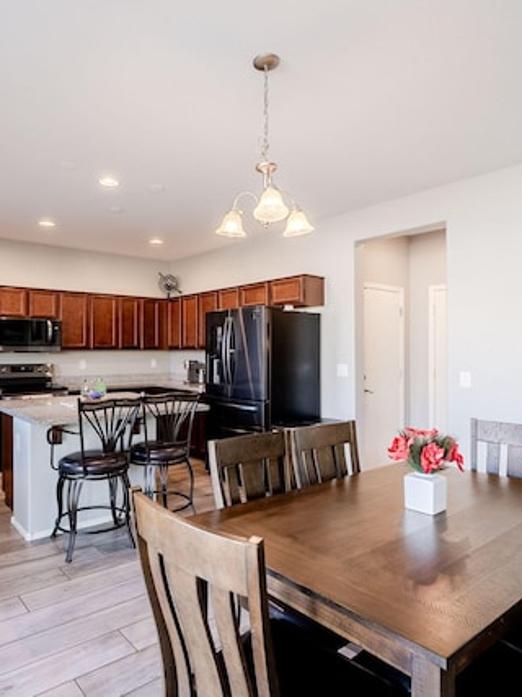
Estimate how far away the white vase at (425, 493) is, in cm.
178.3
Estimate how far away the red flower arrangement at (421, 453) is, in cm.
180.9
